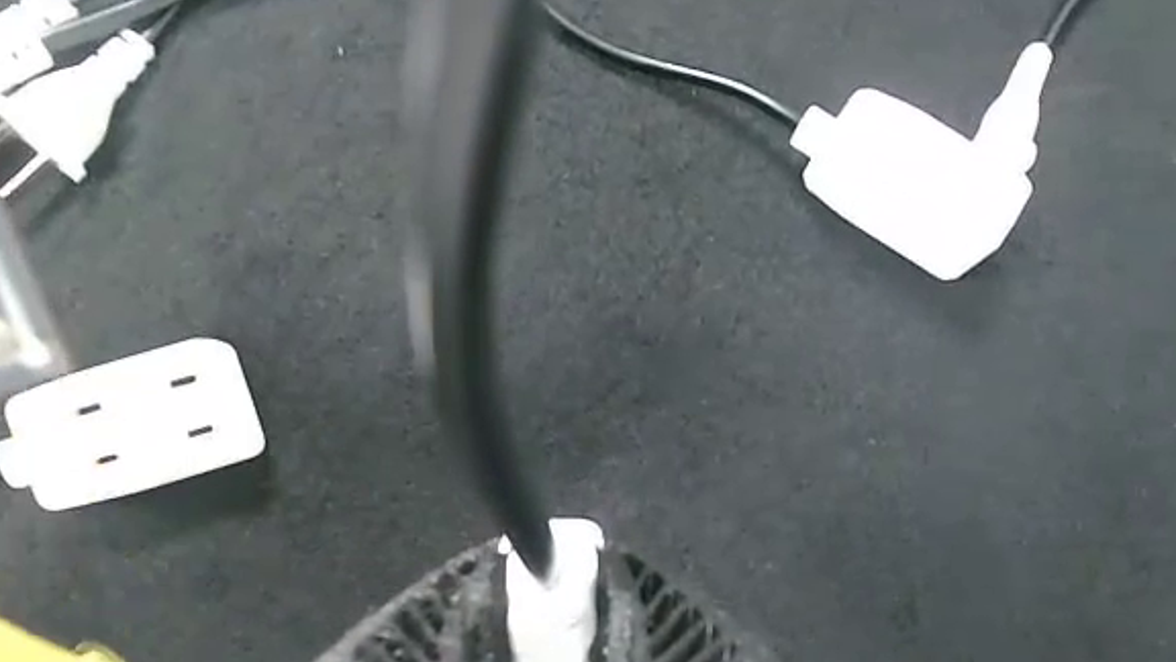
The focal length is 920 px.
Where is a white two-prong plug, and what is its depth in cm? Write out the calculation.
Location: (550, 656)
Opposite edges: (507, 608), (595, 608)
Size in pixels = 595 - 507 = 88 px
True size ~ 1.2 cm
Depth = focal length * true size / size in pixels = 920 * 1.2 / 88 = 12.5 cm
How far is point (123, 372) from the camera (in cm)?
21.3
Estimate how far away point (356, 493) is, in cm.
23.1
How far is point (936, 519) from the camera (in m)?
0.239
